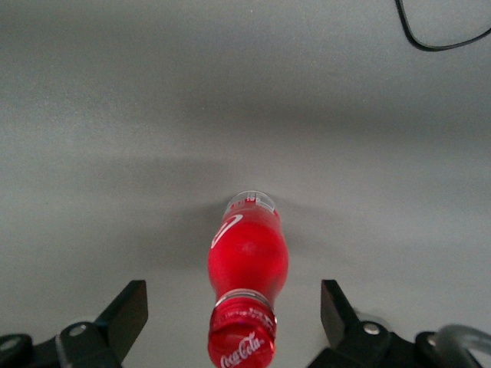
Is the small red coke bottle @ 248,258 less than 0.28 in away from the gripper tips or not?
Nope.
